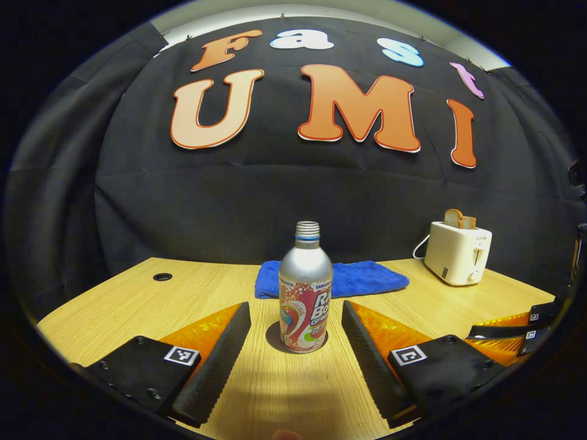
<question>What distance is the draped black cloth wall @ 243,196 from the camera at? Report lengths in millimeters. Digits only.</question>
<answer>482</answer>
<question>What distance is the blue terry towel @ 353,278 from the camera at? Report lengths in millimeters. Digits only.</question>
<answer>384</answer>
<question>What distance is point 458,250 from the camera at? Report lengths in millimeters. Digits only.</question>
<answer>339</answer>
